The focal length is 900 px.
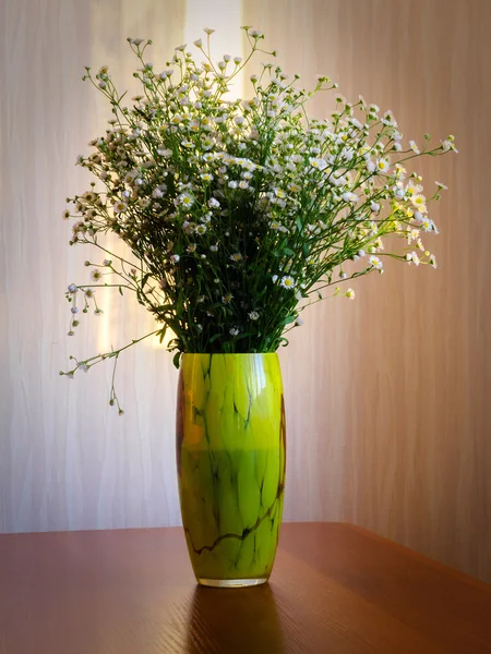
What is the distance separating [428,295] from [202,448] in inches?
59.8

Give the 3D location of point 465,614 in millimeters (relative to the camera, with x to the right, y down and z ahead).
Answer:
(247, 323, 1009)

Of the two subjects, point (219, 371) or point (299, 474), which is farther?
point (299, 474)

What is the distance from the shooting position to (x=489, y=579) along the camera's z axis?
8.17 ft

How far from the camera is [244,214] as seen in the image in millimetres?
1147

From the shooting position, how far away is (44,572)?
122cm

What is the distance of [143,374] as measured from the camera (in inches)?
93.5

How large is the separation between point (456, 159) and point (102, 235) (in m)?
1.00

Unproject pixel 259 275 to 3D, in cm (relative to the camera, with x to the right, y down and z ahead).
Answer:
(2, -6, 113)

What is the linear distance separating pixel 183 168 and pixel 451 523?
1.71 m

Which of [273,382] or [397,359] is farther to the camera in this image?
[397,359]

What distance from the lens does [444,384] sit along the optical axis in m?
2.51

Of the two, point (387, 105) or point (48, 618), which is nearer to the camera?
point (48, 618)

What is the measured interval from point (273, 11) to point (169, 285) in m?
1.52

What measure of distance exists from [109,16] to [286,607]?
1780 mm

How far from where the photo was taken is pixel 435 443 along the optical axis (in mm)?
2523

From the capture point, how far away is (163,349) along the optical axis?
2395 mm

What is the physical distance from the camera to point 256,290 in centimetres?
114

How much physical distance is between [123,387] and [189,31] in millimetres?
969

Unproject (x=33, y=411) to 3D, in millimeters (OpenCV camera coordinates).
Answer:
(-548, 218, 2320)

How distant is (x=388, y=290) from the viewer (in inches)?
98.7
